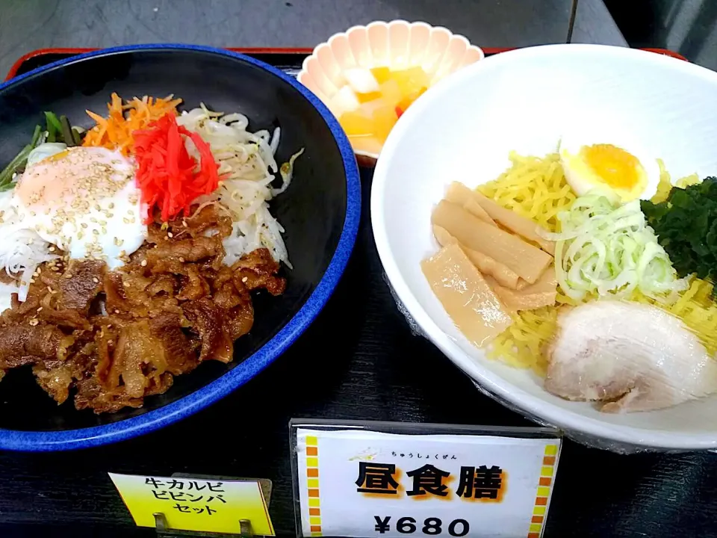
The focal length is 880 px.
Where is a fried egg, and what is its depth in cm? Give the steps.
Location: (84, 204)
Opposite edges: (22, 174), (145, 234)
Size in the image = sqrt((145 - 22)^2 + (234 - 174)^2) = 137 px
True size: about 7.0 cm
Distance from the camera = focal length * true size / size in the image = 880 * 7.0 / 137 = 45.0 cm
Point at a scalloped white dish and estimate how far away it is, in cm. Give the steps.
Location: (382, 54)
Opposite edges: (297, 77), (479, 48)
Size in the image = sqrt((479 - 297)^2 + (77 - 48)^2) = 184 px
True size: about 11.4 cm
Distance from the camera = focal length * true size / size in the image = 880 * 11.4 / 184 = 54.5 cm
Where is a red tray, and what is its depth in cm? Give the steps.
Location: (251, 52)
Opposite edges: (10, 68), (685, 57)
Size in the image = sqrt((685 - 10)^2 + (68 - 57)^2) = 675 px
True size: about 42.9 cm
Distance from the camera = focal length * true size / size in the image = 880 * 42.9 / 675 = 55.9 cm
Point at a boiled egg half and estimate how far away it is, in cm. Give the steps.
Location: (609, 168)
Opposite edges: (560, 155), (659, 181)
Size in the image = sqrt((659 - 560)^2 + (181 - 155)^2) = 102 px
True size: about 5.2 cm
Distance from the camera = focal length * true size / size in the image = 880 * 5.2 / 102 = 44.9 cm
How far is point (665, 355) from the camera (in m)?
0.376
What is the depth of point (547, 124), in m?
0.470
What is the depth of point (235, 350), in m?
0.413
